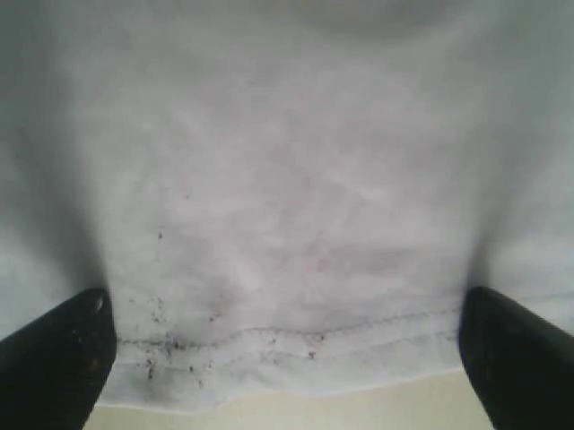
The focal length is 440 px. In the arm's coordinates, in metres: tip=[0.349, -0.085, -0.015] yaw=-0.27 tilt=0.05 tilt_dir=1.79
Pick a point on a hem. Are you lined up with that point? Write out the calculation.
Hem: pixel (287, 354)
Going straight down, the gripper lands at: (290, 312)
Gap right in the picture: about -0.001 m
Gap up in the picture: about -0.013 m
Picture right, in the arm's axes = (cos(yaw), sin(yaw)) = (cos(-0.27), sin(-0.27)) = (0.964, -0.267)
Picture up, in the arm's axes = (-sin(yaw), cos(yaw)) = (0.267, 0.964)
Move = gap right * picture right + gap up * picture up = -0.001 * (0.964, -0.267) + (-0.013) * (0.267, 0.964) = (-0.004, -0.012) m
New position = tip + move = (0.349, -0.085) + (-0.004, -0.012) = (0.345, -0.097) m
Length of the move = sqrt((-0.004)^2 + (-0.012)^2) = 0.013 m
Lined up (within 0.02 m)? 0.013 < 0.02, so yes
